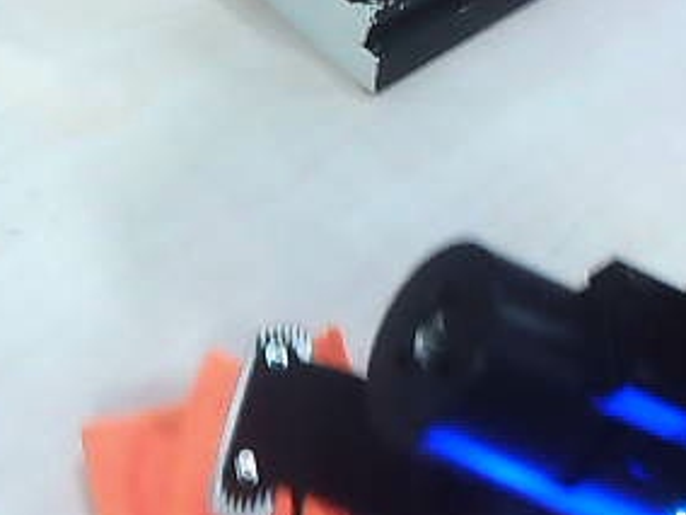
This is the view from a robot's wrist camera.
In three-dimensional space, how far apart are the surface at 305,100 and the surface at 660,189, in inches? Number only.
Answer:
8.2
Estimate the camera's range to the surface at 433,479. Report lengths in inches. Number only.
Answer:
14.8
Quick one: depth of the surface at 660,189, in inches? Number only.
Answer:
25.3
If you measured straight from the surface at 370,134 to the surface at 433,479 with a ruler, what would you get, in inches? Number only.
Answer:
11.7
